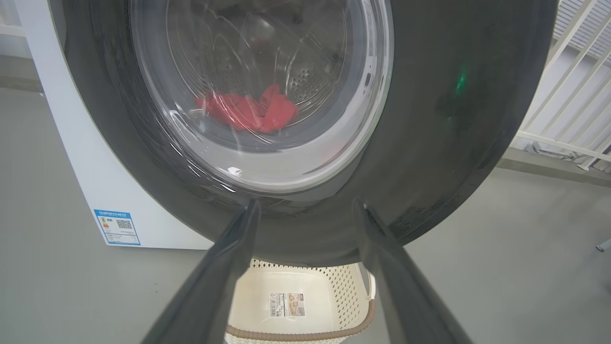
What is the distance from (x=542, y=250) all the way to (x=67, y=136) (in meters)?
1.529

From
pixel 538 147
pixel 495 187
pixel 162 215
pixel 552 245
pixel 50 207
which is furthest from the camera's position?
pixel 538 147

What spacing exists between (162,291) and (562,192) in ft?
7.383

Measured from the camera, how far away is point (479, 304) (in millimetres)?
653

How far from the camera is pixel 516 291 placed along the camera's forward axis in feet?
2.370

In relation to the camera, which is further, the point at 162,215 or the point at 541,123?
the point at 541,123

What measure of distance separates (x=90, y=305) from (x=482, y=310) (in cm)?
96.0

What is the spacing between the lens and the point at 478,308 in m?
0.641

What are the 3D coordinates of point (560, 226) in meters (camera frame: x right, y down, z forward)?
(1.300, 0.209, 1.125)

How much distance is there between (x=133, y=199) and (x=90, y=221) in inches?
10.33

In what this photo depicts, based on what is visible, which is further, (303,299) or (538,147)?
(538,147)

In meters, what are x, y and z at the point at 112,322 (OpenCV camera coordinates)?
(-0.374, 0.264, 0.429)

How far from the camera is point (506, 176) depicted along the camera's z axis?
1.472 meters

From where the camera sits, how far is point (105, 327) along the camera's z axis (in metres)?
0.418

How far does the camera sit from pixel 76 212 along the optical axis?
0.588 meters

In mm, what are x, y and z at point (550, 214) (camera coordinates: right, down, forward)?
(1315, 156, 1196)

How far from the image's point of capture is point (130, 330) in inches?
16.78

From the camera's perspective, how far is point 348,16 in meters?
0.319

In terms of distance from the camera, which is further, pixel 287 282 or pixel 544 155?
pixel 544 155

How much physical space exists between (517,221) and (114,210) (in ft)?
4.950

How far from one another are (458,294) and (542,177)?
5.266ft

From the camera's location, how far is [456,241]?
0.856 meters

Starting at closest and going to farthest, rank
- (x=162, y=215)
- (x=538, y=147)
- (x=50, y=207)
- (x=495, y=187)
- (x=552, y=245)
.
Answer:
(x=162, y=215), (x=50, y=207), (x=552, y=245), (x=495, y=187), (x=538, y=147)
